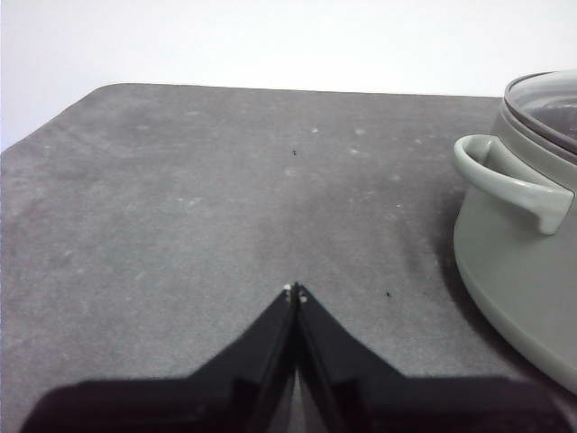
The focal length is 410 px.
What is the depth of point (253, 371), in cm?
8.1
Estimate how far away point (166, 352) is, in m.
0.26
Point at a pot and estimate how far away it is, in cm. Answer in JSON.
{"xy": [527, 234], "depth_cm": 21.8}
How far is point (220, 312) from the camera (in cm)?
28.4
